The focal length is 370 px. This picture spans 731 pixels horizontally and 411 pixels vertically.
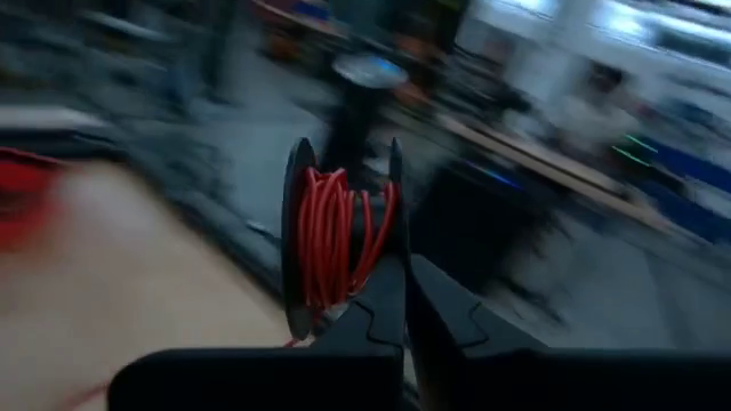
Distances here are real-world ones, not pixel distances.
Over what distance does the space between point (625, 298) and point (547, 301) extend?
3.028ft

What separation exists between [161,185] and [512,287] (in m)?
2.12

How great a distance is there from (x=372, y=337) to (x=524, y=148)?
91.72 inches

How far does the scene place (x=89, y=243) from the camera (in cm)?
38.7

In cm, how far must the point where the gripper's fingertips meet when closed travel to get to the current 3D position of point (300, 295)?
3.2

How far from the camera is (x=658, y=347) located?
2191 mm

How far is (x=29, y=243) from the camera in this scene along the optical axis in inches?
14.20

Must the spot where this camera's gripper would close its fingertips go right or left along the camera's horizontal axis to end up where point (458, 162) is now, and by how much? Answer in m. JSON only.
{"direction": "right", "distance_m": 0.499}

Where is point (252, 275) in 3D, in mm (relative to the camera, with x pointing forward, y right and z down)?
(426, -133, 79)

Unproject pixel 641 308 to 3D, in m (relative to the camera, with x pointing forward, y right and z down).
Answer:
(2.591, 1.923, 0.717)

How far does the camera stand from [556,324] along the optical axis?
79.80 inches

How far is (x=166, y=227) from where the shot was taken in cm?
45.1

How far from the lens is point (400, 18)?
2349 millimetres

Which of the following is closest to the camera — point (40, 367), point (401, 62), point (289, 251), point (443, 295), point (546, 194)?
point (443, 295)

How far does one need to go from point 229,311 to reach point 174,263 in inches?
3.52

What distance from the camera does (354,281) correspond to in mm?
113

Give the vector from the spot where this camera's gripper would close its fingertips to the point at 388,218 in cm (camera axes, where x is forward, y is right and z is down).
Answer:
(0.3, -0.4, -1.5)

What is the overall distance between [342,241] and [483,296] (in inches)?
81.12

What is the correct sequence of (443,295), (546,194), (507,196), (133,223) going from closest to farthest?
(443,295), (133,223), (507,196), (546,194)

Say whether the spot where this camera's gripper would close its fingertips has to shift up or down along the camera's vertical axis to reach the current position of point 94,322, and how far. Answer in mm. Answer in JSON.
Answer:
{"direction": "down", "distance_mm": 79}

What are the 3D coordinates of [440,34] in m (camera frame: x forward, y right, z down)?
(2.240, 0.434, -1.045)

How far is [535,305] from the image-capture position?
6.969 ft

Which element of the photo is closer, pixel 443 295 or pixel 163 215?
pixel 443 295

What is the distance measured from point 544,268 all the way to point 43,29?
356.9 centimetres

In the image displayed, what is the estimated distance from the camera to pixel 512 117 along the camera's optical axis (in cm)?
249.0

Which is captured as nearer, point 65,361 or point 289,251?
point 289,251

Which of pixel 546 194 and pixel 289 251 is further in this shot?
pixel 546 194
